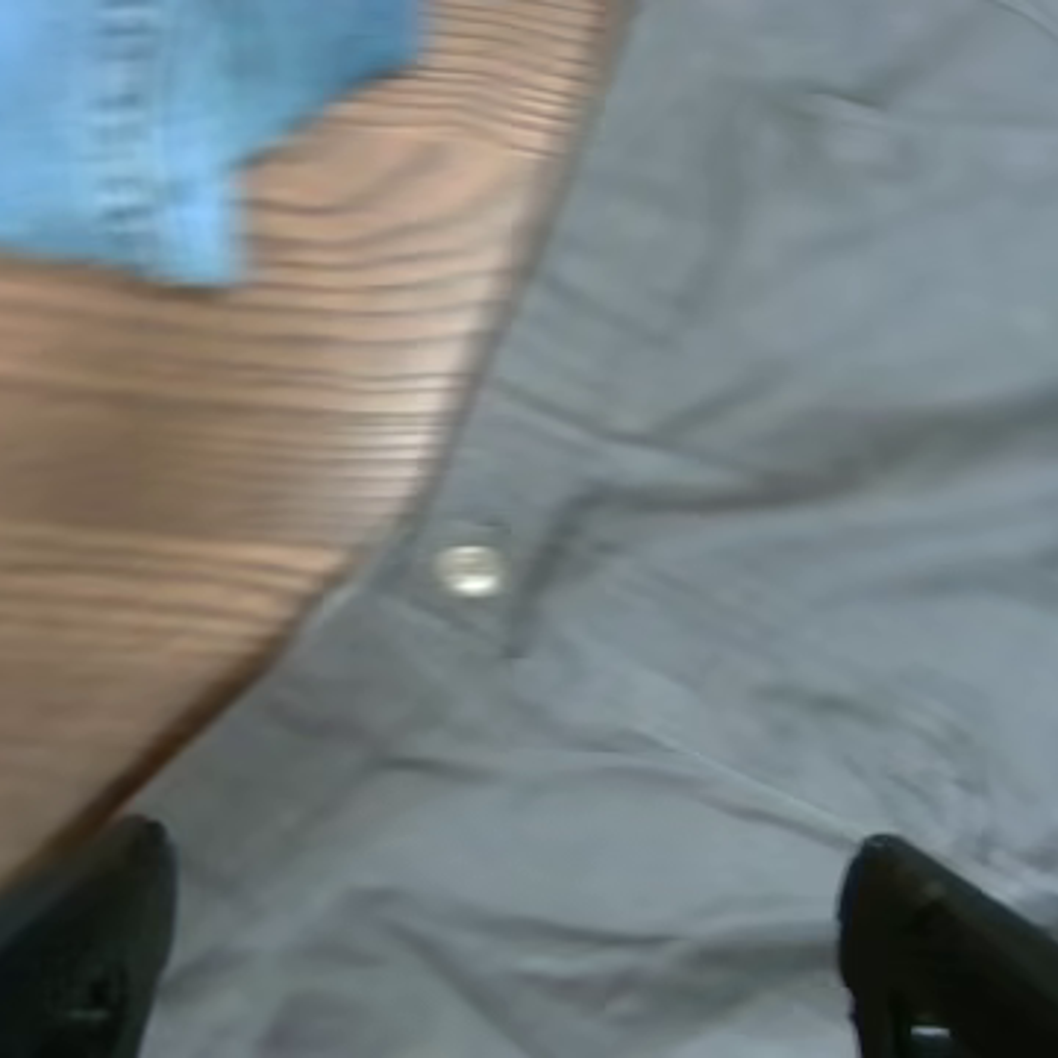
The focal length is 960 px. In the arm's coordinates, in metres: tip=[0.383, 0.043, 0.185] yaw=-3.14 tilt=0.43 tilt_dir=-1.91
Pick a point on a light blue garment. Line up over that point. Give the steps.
Light blue garment: pixel (30, 127)
Where the gripper would land: (412, 605)
Offset right in the picture: about -0.095 m
Offset up in the picture: about 0.121 m
Picture right, in the arm's axes = (cos(yaw), sin(yaw)) = (cos(-3.14), sin(-3.14)) = (-1.000, -0.002)
Picture up, in the arm's axes = (-sin(yaw), cos(yaw)) = (0.002, -1.000)
Move = offset right * picture right + offset up * picture up = -0.095 * (-1.000, -0.002) + 0.121 * (0.002, -1.000) = (0.095, -0.121) m
Target = tip + move = (0.383, 0.043) + (0.095, -0.121) = (0.478, -0.078) m
Length of the move = sqrt(0.095^2 + (-0.121)^2) = 0.154 m
Already lined up (within 0.02 m)? 0.154 >= 0.02, so no
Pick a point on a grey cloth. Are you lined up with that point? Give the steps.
Grey cloth: pixel (944, 474)
Where the gripper would land: (412, 605)
Offset right in the picture: about 0.173 m
Offset up in the picture: about 0.042 m
Picture right, in the arm's axes = (cos(yaw), sin(yaw)) = (cos(-3.14), sin(-3.14)) = (-1.000, -0.002)
Picture up, in the arm's axes = (-sin(yaw), cos(yaw)) = (0.002, -1.000)
Move = offset right * picture right + offset up * picture up = 0.173 * (-1.000, -0.002) + 0.042 * (0.002, -1.000) = (-0.173, -0.042) m
Target = tip + move = (0.383, 0.043) + (-0.173, -0.042) = (0.210, 0.001) m
Length of the move = sqrt((-0.173)^2 + (-0.042)^2) = 0.178 m
Lined up (within 0.02 m)? 0.178 >= 0.02, so no
